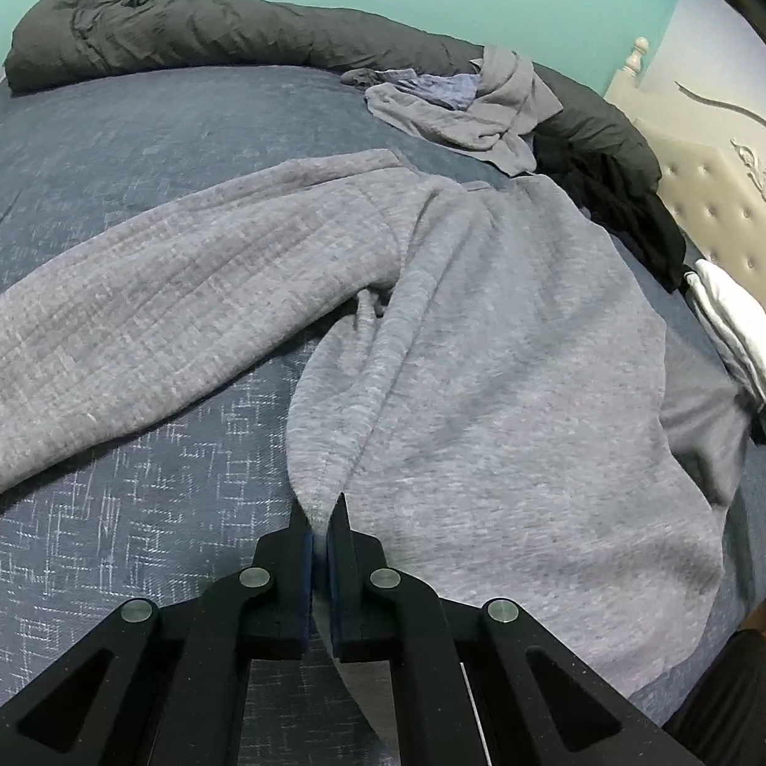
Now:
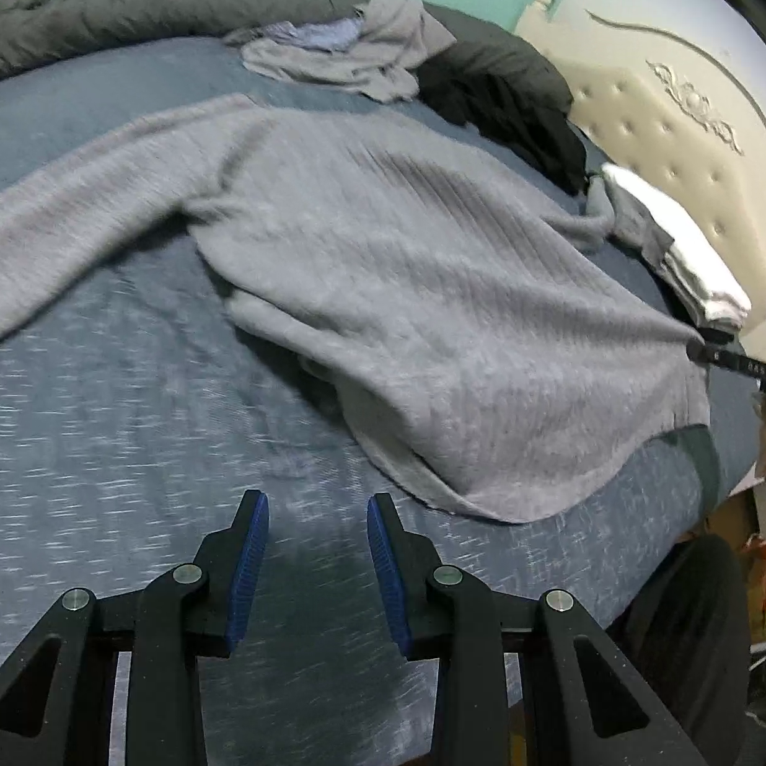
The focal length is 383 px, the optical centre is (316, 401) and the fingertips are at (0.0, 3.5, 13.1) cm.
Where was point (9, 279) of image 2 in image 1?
[143, 348]
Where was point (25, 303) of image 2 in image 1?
[170, 389]
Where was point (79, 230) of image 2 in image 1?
[240, 299]
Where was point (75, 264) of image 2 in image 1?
[241, 348]
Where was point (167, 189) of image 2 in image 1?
[354, 268]
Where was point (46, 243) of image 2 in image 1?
[195, 307]
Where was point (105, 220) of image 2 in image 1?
[276, 292]
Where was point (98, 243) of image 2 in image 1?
[270, 323]
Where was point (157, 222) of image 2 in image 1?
[343, 308]
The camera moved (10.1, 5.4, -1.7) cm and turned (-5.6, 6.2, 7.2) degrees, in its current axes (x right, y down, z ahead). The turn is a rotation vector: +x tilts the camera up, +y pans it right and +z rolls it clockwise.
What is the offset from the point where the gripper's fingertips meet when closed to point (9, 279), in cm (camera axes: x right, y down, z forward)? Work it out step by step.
Match in image 1: (143, 348)
Lens distortion: too large to triangulate
Estimated depth ≈ 20.2 cm
Right of the camera ≈ -22.5 cm
Down from the camera ≈ -8.9 cm
Offset = (right, down, depth) − fingertips = (-22.5, -8.9, 20.2) − (0.0, 3.5, 13.1) = (-22.5, -12.4, 7.1) cm
Between the fingers? no
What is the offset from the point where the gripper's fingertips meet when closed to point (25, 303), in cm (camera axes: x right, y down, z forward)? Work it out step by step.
Match in image 1: (170, 389)
Lens distortion: too large to triangulate
Estimated depth ≈ 20.1 cm
Right of the camera ≈ -20.1 cm
Down from the camera ≈ -6.8 cm
Offset = (right, down, depth) − fingertips = (-20.1, -6.8, 20.1) − (0.0, 3.5, 13.1) = (-20.1, -10.3, 7.0) cm
Between the fingers? no
